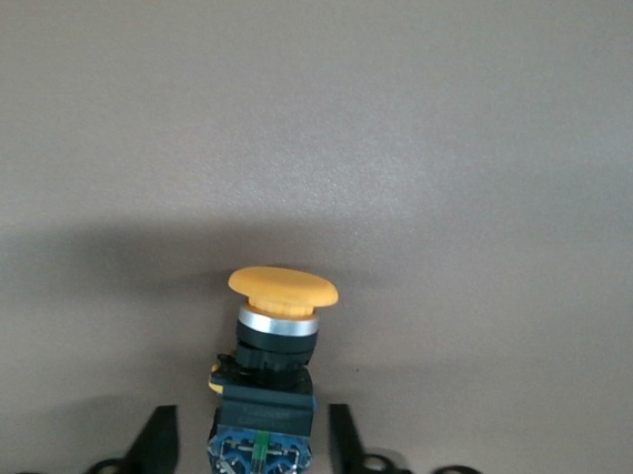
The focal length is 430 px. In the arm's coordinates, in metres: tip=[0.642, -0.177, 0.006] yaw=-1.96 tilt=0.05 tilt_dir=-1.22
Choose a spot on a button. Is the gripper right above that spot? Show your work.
Button: pixel (268, 383)
Spot straight below the gripper: (252, 424)
Error right in the image ≈ 0.007 m
Error up in the image ≈ 0.018 m
Image right, in the arm's axes = (cos(yaw), sin(yaw)) = (cos(-1.96), sin(-1.96)) = (-0.379, -0.925)
Image up, in the arm's axes = (-sin(yaw), cos(yaw)) = (0.925, -0.379)
Move = error right × image right + error up × image up = 0.007 × (-0.379, -0.925) + 0.018 × (0.925, -0.379) = (0.014, -0.013) m
New position = tip + move = (0.642, -0.177) + (0.014, -0.013) = (0.656, -0.190) m
Distance to move = √(0.014² + (-0.013)²) = 0.019 m
Lined up (within 0.02 m)? 0.019 < 0.02, so yes
